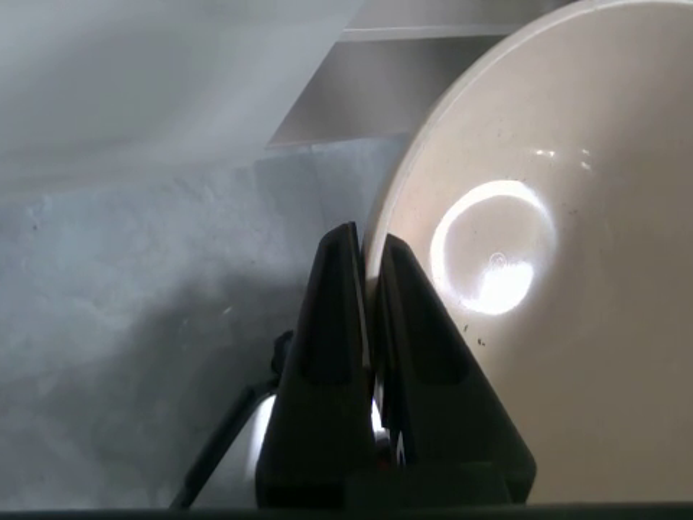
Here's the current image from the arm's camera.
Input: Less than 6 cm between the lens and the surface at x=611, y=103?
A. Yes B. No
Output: B.
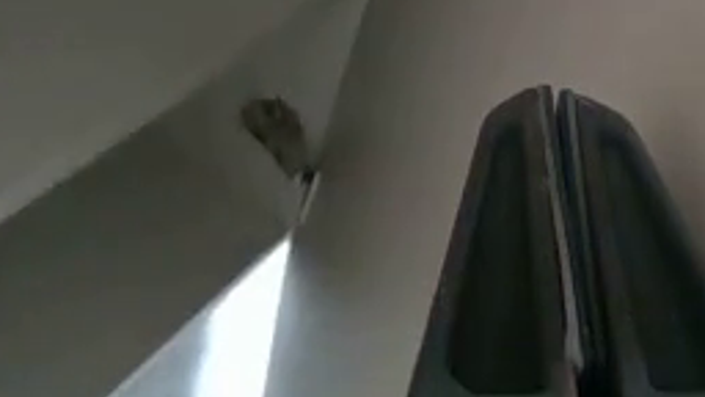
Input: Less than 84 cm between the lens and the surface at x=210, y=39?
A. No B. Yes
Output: B.
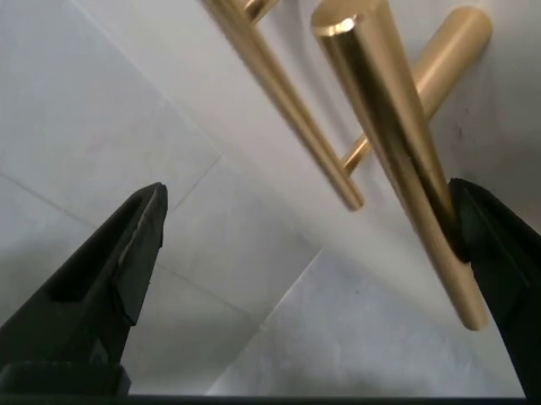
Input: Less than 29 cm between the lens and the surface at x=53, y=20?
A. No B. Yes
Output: A.
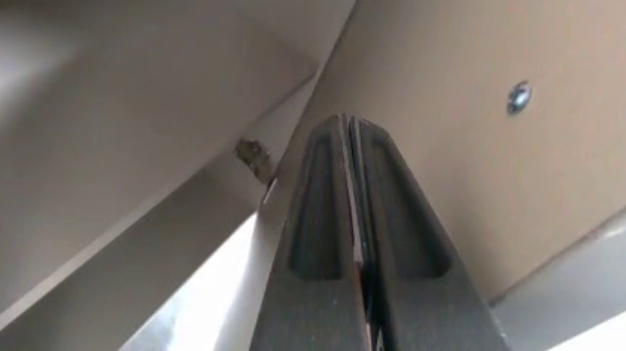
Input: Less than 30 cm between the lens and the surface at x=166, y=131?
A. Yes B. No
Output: B.
